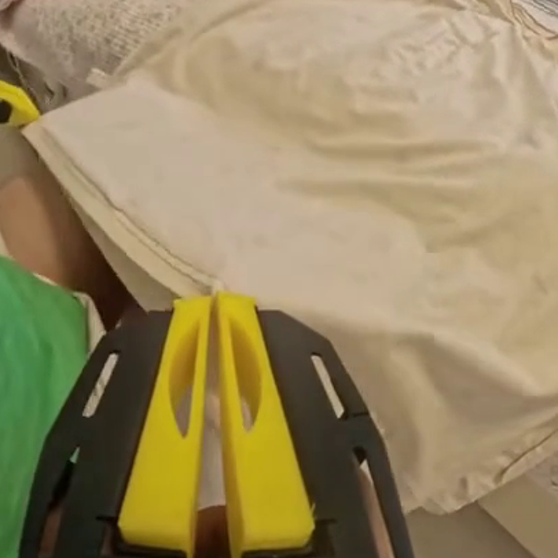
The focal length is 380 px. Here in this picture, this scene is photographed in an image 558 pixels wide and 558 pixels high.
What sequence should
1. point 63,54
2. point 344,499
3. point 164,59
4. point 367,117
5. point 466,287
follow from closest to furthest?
point 344,499, point 466,287, point 367,117, point 164,59, point 63,54

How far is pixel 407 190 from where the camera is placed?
363 millimetres

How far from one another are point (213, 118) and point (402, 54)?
0.865ft

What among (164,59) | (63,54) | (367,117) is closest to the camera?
(367,117)

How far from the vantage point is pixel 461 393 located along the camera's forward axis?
280 mm

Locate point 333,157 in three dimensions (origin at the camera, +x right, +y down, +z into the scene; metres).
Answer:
(0.058, -0.127, 0.394)

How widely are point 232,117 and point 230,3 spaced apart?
0.228 m

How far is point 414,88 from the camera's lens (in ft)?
1.358

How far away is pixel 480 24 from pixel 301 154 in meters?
0.475

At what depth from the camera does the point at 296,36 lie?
457 millimetres

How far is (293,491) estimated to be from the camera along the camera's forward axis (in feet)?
0.208

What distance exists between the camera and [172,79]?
0.479 metres

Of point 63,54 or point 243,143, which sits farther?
point 63,54

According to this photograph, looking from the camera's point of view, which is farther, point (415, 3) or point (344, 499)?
point (415, 3)

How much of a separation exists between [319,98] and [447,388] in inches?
12.44

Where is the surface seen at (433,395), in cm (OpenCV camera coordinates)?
(12.2, 8.7, 28.0)

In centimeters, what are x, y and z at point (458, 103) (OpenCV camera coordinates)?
(21.6, -20.5, 41.1)

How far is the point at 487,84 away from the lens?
1.487ft

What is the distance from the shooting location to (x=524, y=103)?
43.8cm

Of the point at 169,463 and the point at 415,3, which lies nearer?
the point at 169,463

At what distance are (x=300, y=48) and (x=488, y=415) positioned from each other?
45.1cm

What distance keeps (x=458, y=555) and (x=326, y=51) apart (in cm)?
98.1

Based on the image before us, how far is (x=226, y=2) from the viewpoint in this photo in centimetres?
49.9
